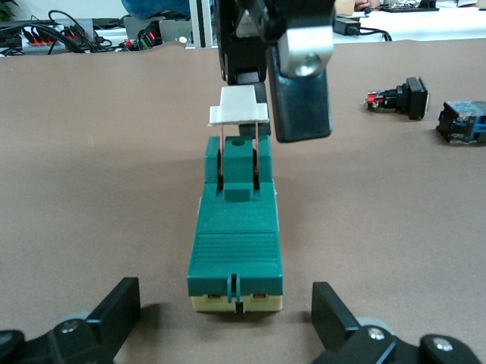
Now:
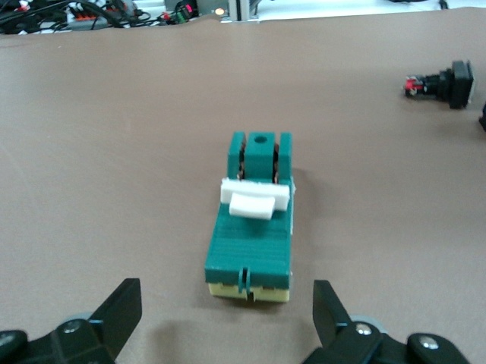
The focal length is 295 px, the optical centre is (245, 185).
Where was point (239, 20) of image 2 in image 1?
[203, 46]
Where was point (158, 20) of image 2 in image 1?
[120, 46]
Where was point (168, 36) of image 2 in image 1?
[131, 60]
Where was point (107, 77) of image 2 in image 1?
[66, 97]
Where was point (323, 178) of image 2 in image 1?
[302, 185]
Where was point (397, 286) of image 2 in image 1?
[391, 284]
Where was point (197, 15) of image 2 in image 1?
[161, 43]
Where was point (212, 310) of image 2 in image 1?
[196, 328]
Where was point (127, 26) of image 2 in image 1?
[87, 51]
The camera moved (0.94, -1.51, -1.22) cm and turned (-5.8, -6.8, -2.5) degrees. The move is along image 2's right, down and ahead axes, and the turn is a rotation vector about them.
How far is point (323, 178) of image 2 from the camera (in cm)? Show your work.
Same point in image 1: (302, 185)
Lens distortion: small
Without the rotation = (302, 185) rotated by (5.8, 6.8, 2.5) degrees = (340, 158)
Disparity in y = 158 - 178 = -20 px
Pixels from centre = 158 - 185 = -27 px
Depth = (focal length * move down - pixels from centre * move ahead) / disparity = (295 * (-1.51) - (-27) * (-1.22)) / (-20) = (-445.45 - 32.94) / (-20) = -478.39 / (-20) = 23.9 cm
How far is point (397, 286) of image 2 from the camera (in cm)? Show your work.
Same point in image 1: (391, 284)
Lens distortion: small
Without the rotation = (391, 284) rotated by (5.8, 6.8, 2.5) degrees = (428, 264)
Disparity in x = 428 - 397 = 31 px
Pixels from centre = 428 - 245 = 183 px
Depth = (focal length * move right - pixels from centre * move ahead) / disparity = (295 * 0.94 - 183 * (-1.22)) / 31 = (277.3 - (-223.26)) / 31 = 500.56 / 31 = 16.1 cm
